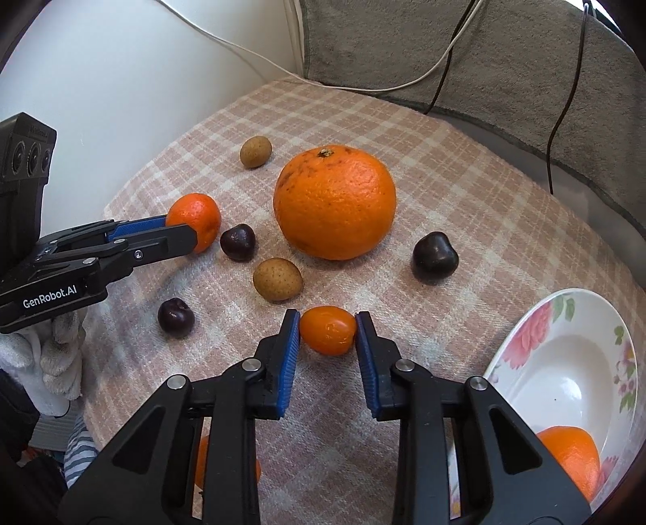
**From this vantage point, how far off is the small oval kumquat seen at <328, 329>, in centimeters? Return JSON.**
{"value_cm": 10.8}

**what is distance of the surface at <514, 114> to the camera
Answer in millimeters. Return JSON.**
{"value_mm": 161}

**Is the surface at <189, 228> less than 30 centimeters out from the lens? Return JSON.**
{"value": true}

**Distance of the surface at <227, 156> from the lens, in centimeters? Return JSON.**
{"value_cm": 22.3}

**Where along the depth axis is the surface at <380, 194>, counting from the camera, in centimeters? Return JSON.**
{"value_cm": 12.3}

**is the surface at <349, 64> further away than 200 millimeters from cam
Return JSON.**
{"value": true}

